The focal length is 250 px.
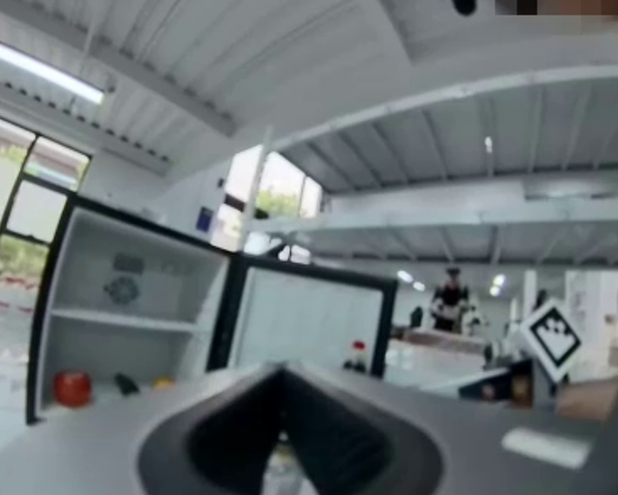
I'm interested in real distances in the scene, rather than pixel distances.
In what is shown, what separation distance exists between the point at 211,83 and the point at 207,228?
253.5 centimetres

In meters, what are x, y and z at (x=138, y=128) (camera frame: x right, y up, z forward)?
(-2.251, 1.599, 2.747)

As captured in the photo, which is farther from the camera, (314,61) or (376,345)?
(314,61)

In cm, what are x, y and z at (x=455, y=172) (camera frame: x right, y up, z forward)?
(72.0, 35.7, 114.0)

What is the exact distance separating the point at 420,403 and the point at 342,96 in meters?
2.137

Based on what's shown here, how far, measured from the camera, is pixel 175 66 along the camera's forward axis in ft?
5.829

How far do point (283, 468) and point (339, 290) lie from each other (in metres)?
0.431

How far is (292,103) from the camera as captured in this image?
210.7cm

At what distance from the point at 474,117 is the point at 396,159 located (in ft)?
1.331

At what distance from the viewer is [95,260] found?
516 millimetres

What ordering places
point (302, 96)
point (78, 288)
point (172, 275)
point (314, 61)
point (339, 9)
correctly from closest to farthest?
1. point (78, 288)
2. point (172, 275)
3. point (339, 9)
4. point (314, 61)
5. point (302, 96)

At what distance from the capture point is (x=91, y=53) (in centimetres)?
133.3

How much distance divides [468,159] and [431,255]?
0.460 m

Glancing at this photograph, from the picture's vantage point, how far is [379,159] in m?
1.172

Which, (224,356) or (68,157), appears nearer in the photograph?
(224,356)

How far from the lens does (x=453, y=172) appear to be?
3.768 ft

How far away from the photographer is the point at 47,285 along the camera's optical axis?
1.006 feet

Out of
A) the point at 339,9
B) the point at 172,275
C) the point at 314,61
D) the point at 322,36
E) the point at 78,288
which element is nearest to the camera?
the point at 78,288

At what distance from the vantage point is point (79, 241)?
482mm

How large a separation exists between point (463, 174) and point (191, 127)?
287.9 centimetres

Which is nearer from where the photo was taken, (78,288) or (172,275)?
(78,288)

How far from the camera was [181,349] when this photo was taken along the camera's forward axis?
63.3 centimetres

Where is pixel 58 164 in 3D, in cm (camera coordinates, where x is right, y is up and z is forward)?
(-348.9, 116.1, 246.2)
